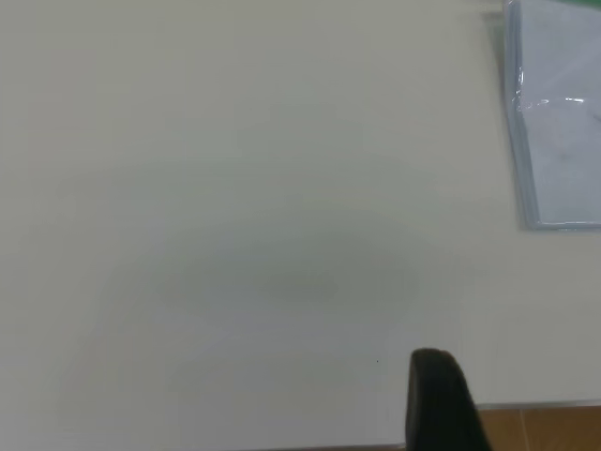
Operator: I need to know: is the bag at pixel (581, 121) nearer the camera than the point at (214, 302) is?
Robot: nope
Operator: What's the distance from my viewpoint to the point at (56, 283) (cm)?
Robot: roughly 51.1 cm
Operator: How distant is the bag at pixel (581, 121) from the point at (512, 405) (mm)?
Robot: roughly 265 mm
